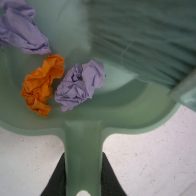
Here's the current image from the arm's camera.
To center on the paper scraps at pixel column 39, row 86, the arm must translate left.
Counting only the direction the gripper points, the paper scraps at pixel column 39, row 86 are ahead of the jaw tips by 0.017 m.
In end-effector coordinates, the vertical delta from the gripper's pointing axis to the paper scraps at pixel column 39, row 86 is 0.056 m up.
